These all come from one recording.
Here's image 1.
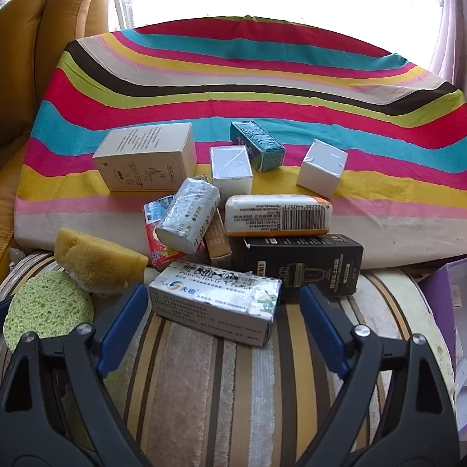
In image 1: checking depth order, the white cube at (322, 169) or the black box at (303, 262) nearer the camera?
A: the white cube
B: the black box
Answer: B: the black box
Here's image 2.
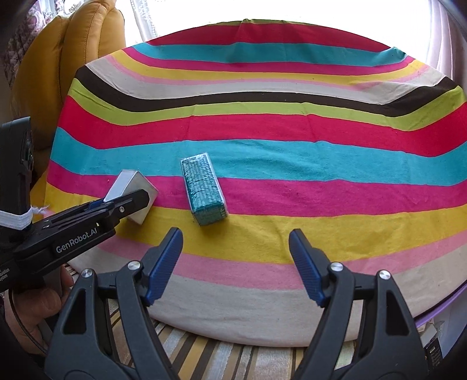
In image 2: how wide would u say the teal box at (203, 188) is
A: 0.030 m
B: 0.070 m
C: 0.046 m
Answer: A: 0.030 m
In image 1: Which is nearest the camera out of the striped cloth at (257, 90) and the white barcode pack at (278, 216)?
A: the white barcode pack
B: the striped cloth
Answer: A: the white barcode pack
